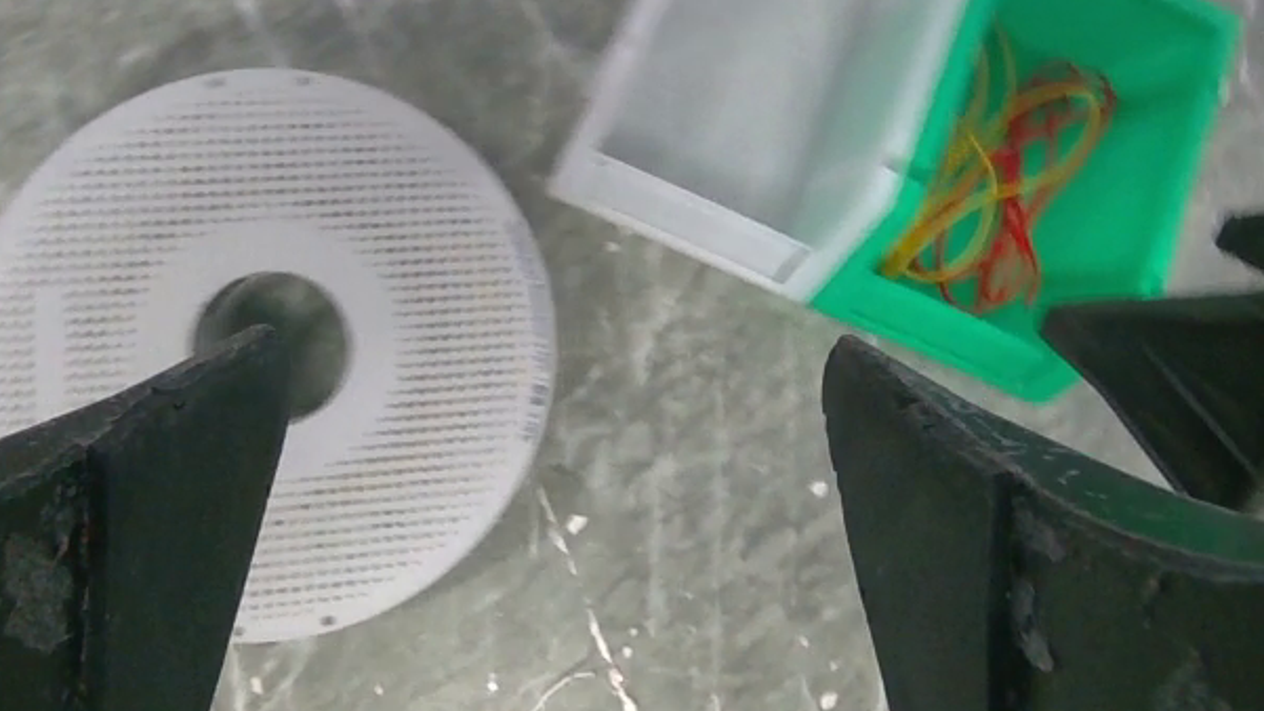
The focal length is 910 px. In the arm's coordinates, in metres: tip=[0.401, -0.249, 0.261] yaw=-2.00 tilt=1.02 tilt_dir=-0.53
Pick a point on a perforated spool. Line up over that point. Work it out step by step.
Perforated spool: pixel (251, 171)
Where the gripper would land: (490, 348)
Error right in the picture ≈ -0.086 m
Error up in the picture ≈ 0.060 m
Picture right, in the arm's axes = (cos(yaw), sin(yaw)) = (cos(-2.00), sin(-2.00)) = (-0.416, -0.909)
Picture up, in the arm's axes = (-sin(yaw), cos(yaw)) = (0.909, -0.416)
Move = error right × picture right + error up × picture up = -0.086 × (-0.416, -0.909) + 0.060 × (0.909, -0.416) = (0.090, 0.053) m
New position = tip + move = (0.401, -0.249) + (0.090, 0.053) = (0.491, -0.196) m
Length of the move = √(0.090² + 0.053²) = 0.104 m
Lined up to begin with (within 0.02 m)? 0.104 ≥ 0.02, so no
